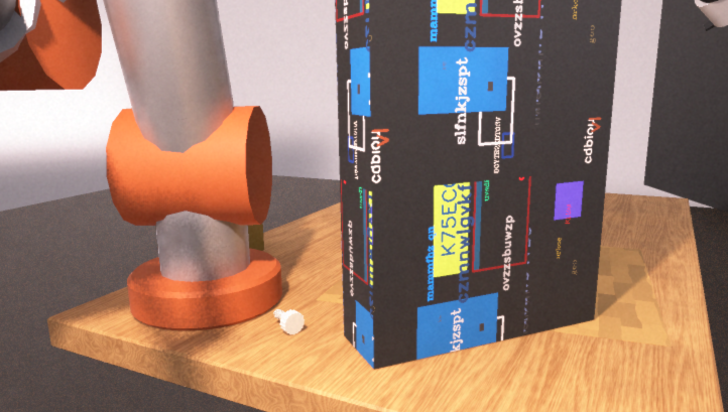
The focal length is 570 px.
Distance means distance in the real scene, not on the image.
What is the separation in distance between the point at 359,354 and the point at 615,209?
2.023ft

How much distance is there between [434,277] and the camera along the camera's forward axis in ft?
1.356

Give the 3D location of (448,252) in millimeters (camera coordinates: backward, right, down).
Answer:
(-414, 61, 34)

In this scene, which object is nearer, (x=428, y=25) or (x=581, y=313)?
(x=428, y=25)

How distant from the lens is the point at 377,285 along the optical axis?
0.396 meters

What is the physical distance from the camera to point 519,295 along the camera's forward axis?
0.448 m

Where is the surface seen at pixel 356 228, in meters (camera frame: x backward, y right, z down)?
(-0.412, -0.006, 0.016)

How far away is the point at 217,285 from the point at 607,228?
0.548 meters

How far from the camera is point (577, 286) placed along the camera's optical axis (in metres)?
0.471

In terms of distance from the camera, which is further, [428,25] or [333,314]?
[333,314]

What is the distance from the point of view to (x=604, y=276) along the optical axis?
59.3 centimetres

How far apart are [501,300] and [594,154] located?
13.6 cm

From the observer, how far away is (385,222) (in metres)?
0.389

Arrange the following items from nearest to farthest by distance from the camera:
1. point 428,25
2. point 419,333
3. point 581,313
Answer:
point 428,25 → point 419,333 → point 581,313

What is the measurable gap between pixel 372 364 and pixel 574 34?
282 millimetres

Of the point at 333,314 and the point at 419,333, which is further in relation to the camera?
the point at 333,314

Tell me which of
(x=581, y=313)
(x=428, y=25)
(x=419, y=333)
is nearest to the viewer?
(x=428, y=25)

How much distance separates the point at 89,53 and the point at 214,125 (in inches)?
4.25

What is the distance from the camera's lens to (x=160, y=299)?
472 millimetres

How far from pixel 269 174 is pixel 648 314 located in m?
0.367

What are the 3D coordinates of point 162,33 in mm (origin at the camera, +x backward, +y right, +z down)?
(-414, -146, -125)

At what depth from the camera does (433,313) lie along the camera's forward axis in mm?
419

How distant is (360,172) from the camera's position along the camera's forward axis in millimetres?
395
